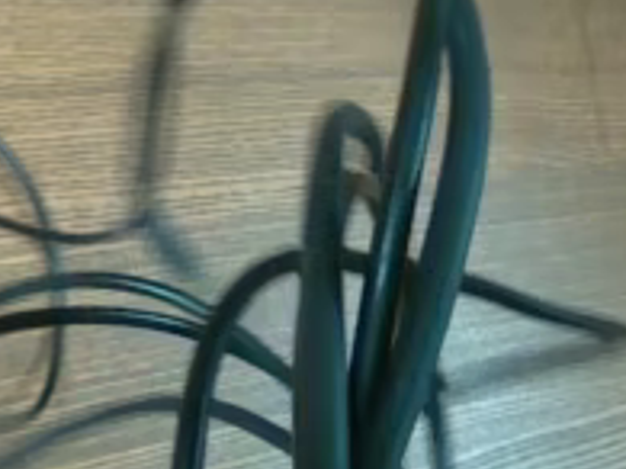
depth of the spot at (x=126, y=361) 381 millimeters.
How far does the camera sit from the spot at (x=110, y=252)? 387 millimeters.
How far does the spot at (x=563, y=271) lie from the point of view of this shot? 493 millimeters.
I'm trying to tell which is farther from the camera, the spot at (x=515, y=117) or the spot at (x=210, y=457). The spot at (x=515, y=117).
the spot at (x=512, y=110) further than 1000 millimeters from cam No.
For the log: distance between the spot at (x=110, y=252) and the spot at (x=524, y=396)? 200 millimeters.
